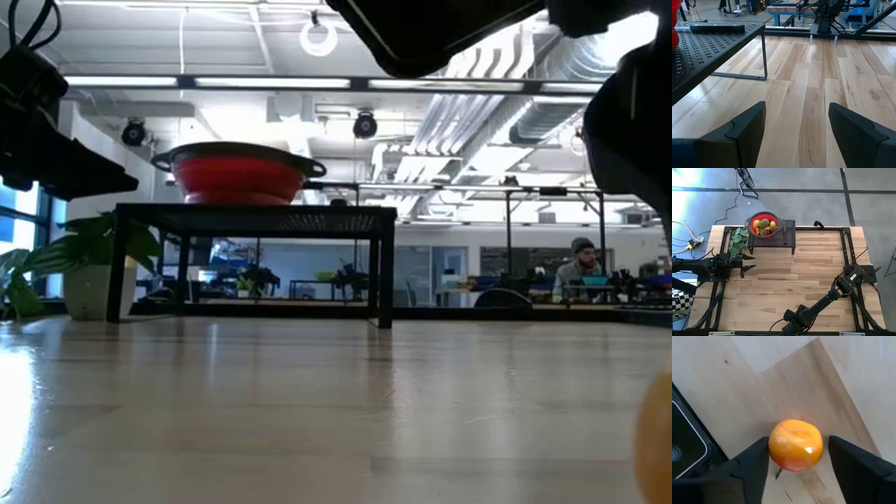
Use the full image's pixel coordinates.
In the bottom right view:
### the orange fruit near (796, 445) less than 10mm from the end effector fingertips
Nope

